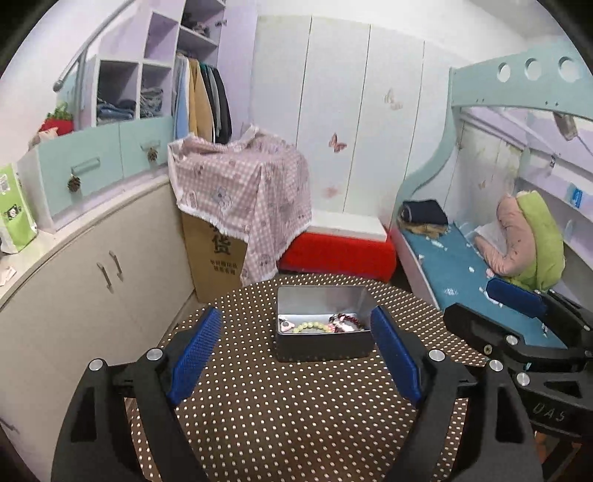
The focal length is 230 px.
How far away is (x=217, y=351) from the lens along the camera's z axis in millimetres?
304

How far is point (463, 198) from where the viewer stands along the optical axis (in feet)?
4.75

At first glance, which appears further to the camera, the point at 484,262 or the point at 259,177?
the point at 484,262

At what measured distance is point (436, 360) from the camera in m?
0.07

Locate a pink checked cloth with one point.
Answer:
(241,193)

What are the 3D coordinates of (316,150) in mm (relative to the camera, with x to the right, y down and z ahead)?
(131, -681, 1485)

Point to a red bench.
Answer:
(337, 255)

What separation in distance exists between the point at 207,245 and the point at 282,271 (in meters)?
0.66

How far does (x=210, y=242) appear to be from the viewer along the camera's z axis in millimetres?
1077

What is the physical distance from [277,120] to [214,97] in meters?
0.47

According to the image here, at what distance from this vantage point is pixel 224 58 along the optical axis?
1.10 m

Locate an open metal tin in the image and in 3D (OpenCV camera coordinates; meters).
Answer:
(322, 347), at (0.034, 0.132, 0.286)

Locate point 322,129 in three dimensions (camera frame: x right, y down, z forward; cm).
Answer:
(16.9, -80.8, 140.3)

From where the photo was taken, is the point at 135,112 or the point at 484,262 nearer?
the point at 135,112

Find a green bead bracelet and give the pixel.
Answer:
[311, 325]

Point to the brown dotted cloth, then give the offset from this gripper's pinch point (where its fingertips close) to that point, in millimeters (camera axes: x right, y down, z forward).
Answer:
(296, 415), offset (-1, 172, 101)

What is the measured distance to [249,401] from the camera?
242 mm

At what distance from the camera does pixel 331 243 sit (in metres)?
1.42

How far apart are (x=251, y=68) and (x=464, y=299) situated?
1.84 meters

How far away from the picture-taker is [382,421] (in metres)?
0.22

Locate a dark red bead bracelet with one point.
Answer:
(348, 317)

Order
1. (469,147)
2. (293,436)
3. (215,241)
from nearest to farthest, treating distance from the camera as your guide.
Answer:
(293,436) < (215,241) < (469,147)

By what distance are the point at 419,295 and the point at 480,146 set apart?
1.30 metres
